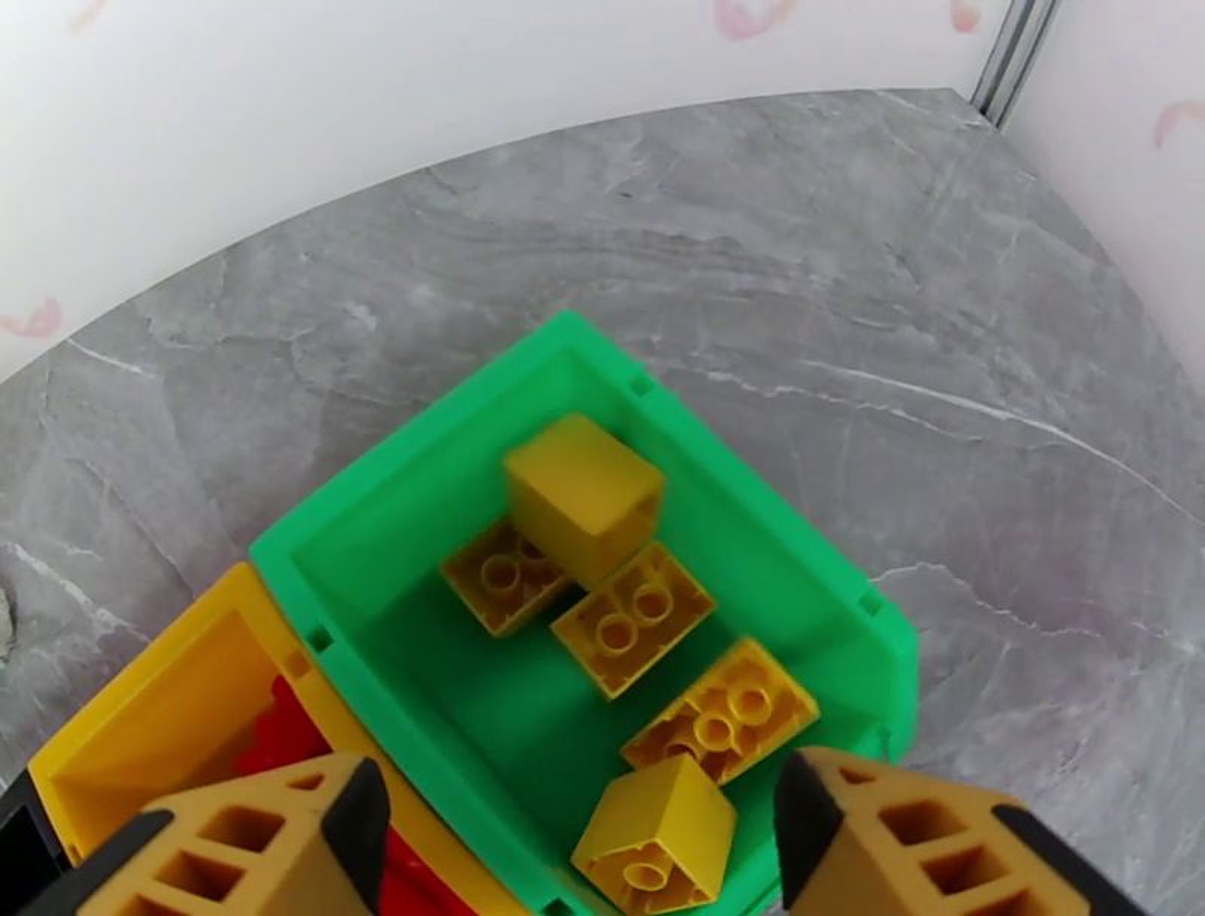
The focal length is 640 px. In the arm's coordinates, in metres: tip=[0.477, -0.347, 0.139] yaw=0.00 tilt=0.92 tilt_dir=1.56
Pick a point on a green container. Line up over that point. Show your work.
Green container: at (452, 454)
Where the gripper would land: (579, 765)
Gap right in the image: about -0.039 m
Gap up in the image: about 0.087 m
Image right, in the arm's axes = (cos(yaw), sin(yaw)) = (cos(0.00), sin(0.00)) = (1.000, 0.000)
Image up, in the arm's axes = (-sin(yaw), cos(yaw)) = (0.000, 1.000)
Move = gap right * image right + gap up * image up = -0.039 * (1.000, 0.000) + 0.087 * (0.000, 1.000) = (-0.039, 0.087) m
Goal = tip + move = (0.477, -0.347) + (-0.039, 0.087) = (0.438, -0.260) m
Length of the move = sqrt((-0.039)^2 + 0.087^2) = 0.095 m
Lined up before moving (within 0.02 m)? 0.095 >= 0.02, so no
